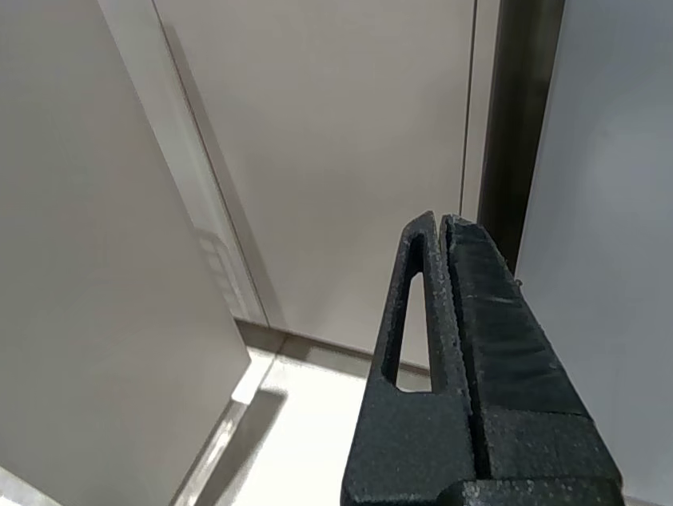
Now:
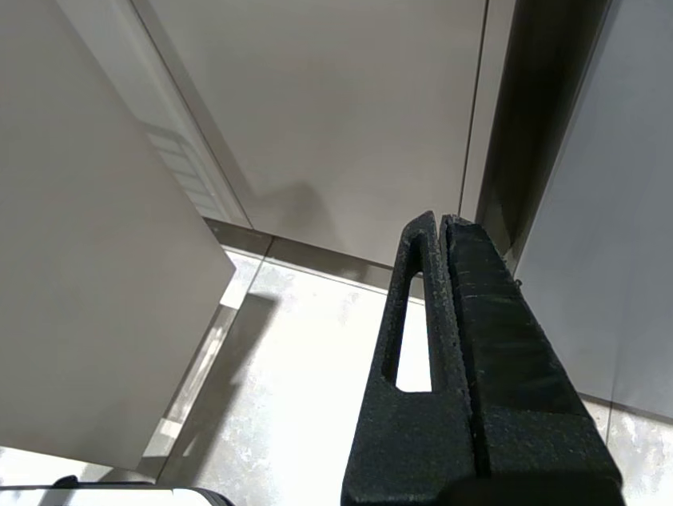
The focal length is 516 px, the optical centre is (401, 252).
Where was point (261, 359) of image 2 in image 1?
[266, 450]
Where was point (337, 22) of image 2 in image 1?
[357, 144]
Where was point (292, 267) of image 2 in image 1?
[302, 364]
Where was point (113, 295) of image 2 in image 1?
[149, 367]
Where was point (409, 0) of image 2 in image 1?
[411, 128]
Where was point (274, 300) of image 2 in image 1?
[283, 396]
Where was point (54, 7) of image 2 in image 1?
[149, 130]
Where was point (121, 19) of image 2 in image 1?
[188, 143]
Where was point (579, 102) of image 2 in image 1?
[534, 193]
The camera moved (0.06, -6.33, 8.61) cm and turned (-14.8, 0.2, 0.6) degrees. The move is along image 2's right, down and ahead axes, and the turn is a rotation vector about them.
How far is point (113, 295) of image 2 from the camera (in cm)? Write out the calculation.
In image 1: (149, 367)
Lens distortion: small
Without the rotation = (149, 367) rotated by (14.8, -0.2, -0.6) degrees = (153, 235)
Shift in y = 235 - 295 = -60 px
Pixels from centre = 235 - 252 = -17 px
Depth = (focal length × move down - pixels from centre × move ahead) / shift = (516 × (-6.33) - (-17) × 8.61) / (-60) = (-3266.28 - (-146.37)) / (-60) = -3119.91 / (-60) = 52.0 cm
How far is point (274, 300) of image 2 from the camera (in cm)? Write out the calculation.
In image 1: (283, 396)
Lens distortion: small
Without the rotation = (283, 396) rotated by (14.8, -0.2, -0.6) degrees = (286, 260)
Shift in y = 260 - 300 = -40 px
Pixels from centre = 260 - 252 = 8 px
Depth = (focal length × move down - pixels from centre × move ahead) / shift = (516 × (-6.33) - 8 × 8.61) / (-40) = (-3266.28 - 68.88) / (-40) = -3335.16 / (-40) = 83.4 cm
